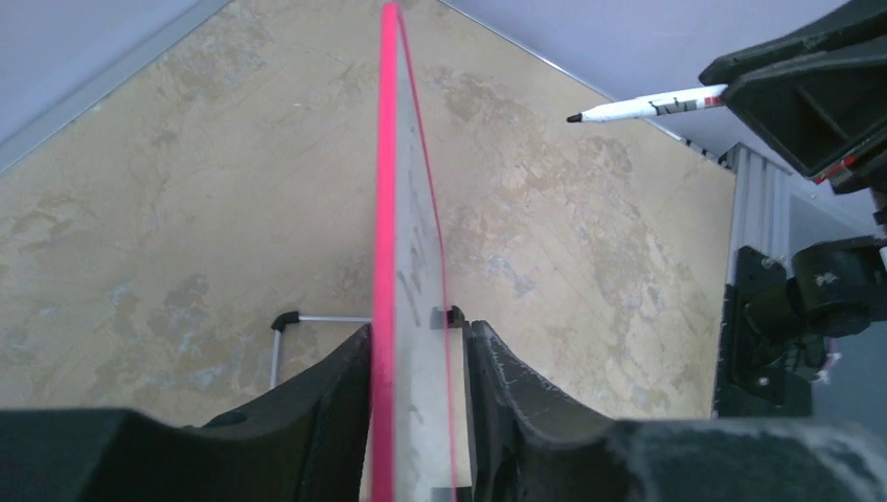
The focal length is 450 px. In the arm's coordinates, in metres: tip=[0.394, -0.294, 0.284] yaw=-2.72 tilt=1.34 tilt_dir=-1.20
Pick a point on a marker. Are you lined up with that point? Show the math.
Marker: at (700, 98)
Going straight down, the gripper lands at: (419, 340)
Error right in the image ≈ 0.121 m
Error up in the image ≈ 0.114 m
Image right, in the arm's axes = (cos(yaw), sin(yaw)) = (cos(-2.72), sin(-2.72)) = (-0.912, -0.409)
Image up, in the arm's axes = (-sin(yaw), cos(yaw)) = (0.409, -0.912)
Move = error right × image right + error up × image up = 0.121 × (-0.912, -0.409) + 0.114 × (0.409, -0.912) = (-0.064, -0.153) m
Target = tip + move = (0.394, -0.294) + (-0.064, -0.153) = (0.330, -0.447) m
Distance to move = √((-0.064)² + (-0.153)²) = 0.166 m
Lined up (within 0.02 m)? 0.166 ≥ 0.02, so no
